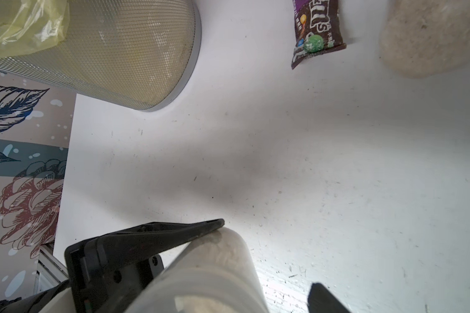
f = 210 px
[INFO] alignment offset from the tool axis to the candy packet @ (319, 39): right by 10.6 cm, up by 10.9 cm
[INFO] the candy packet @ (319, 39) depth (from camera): 23.6 cm
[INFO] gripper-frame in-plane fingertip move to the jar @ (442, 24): right by 19.1 cm, up by 11.5 cm
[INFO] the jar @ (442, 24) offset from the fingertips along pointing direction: 15.8 cm
